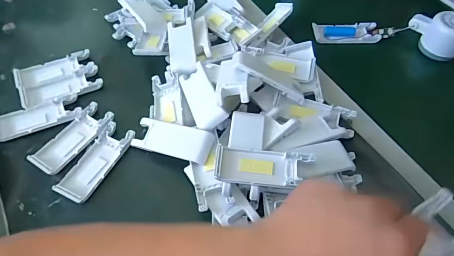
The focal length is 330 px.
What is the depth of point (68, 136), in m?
0.415
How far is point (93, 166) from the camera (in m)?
0.399
